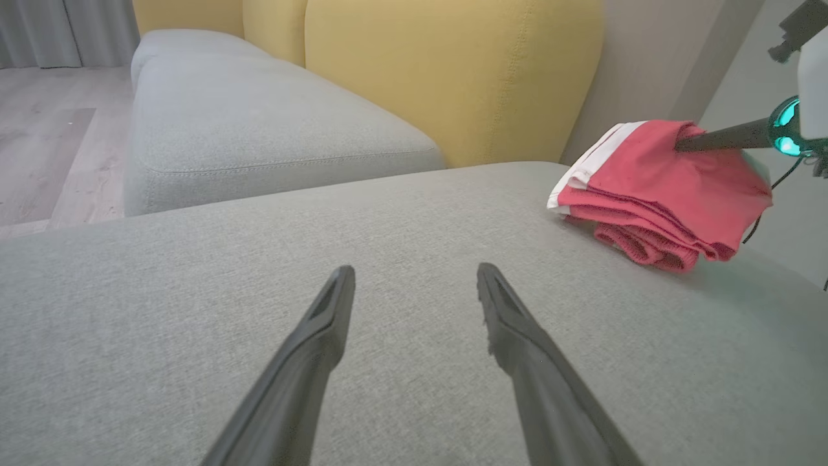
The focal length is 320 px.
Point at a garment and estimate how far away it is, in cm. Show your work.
Pixel: (653, 187)
Endpoints: (592, 146), (741, 240)
Apparent span = √((741 - 592)² + (240 - 146)²) = 176 px
Actual span ≈ 15.3 cm
Depth = focal length · actual span / apparent span = 320 · 15.3 / 176 = 27.8 cm
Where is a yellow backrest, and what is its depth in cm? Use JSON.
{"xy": [452, 78], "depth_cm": 68.4}
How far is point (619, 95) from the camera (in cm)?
70.2
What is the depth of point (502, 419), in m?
0.15
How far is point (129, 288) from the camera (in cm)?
18.8
